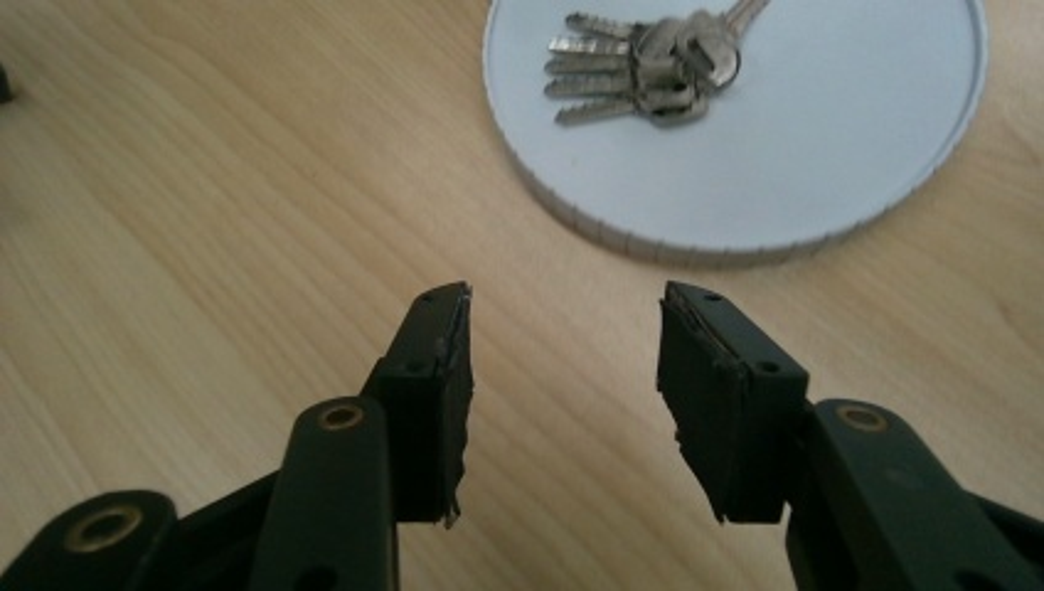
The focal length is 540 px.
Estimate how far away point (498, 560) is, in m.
0.162
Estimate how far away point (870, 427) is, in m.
0.066
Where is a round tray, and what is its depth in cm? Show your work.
Position in the image: (835, 124)
Edge pixels: (503, 131), (963, 131)
Span in the image = 963 − 503 = 460 px
Real span ≈ 14.6 cm
Distance = focal length × real span ÷ span in the image = 540 × 14.6 ÷ 460 = 17.1 cm
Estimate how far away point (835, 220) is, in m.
0.163
